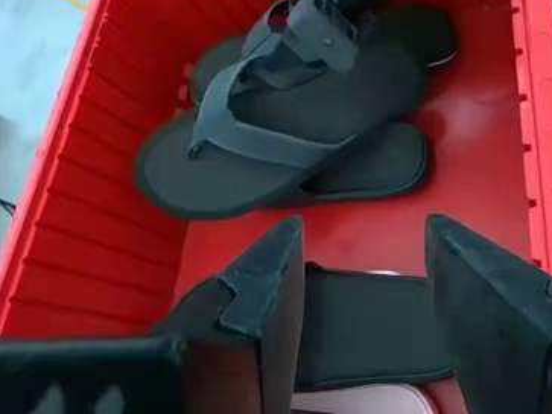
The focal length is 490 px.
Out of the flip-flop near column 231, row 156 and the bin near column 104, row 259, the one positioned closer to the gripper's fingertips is the flip-flop.
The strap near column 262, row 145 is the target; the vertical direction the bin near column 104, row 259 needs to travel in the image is up.
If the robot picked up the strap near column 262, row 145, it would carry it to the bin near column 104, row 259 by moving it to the left in the frame.
